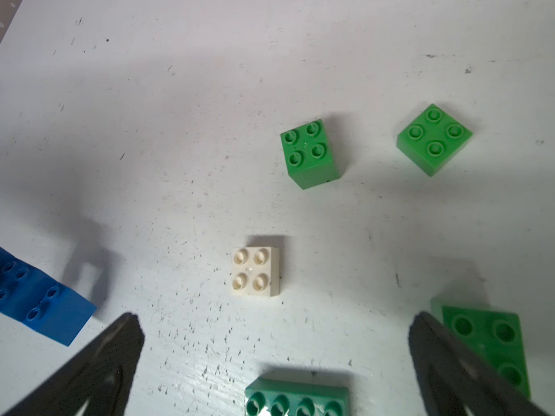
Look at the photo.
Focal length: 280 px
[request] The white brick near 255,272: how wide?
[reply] 0.034 metres
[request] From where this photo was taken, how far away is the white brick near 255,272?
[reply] 0.197 metres
